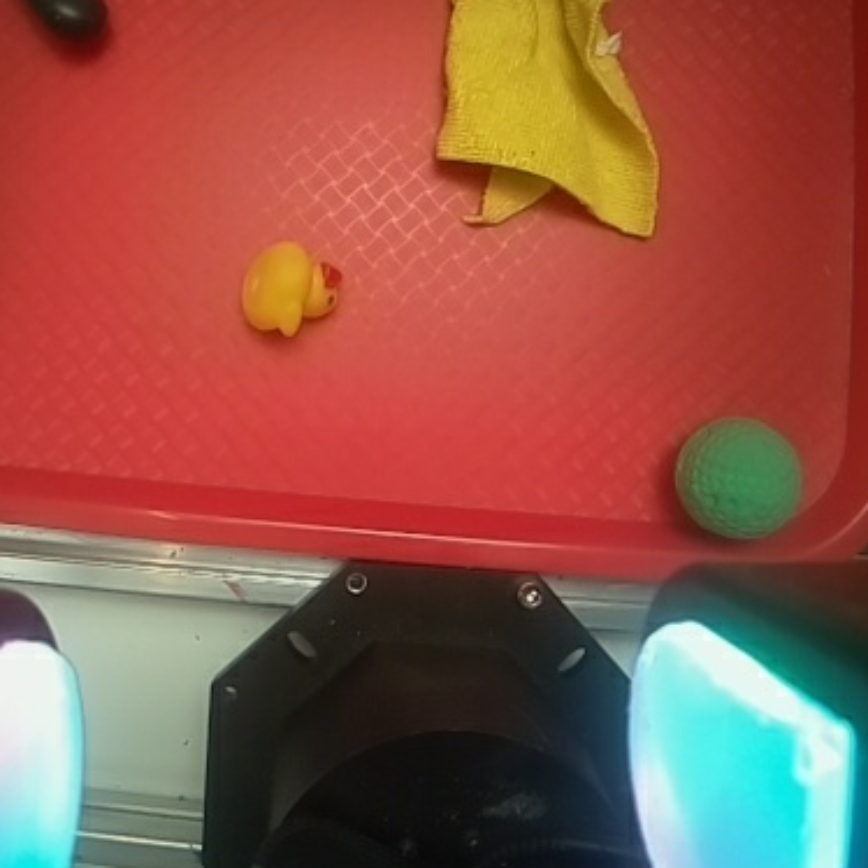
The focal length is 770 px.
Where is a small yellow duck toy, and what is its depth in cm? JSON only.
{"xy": [286, 291], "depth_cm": 26.8}
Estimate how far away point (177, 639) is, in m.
0.279
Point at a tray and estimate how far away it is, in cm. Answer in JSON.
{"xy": [93, 416], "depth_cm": 28.2}
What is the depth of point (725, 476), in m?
0.256
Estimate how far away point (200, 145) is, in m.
0.288
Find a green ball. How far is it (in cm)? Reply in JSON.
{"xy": [741, 479], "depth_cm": 25.4}
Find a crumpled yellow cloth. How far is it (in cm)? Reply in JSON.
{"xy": [541, 29], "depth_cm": 28.2}
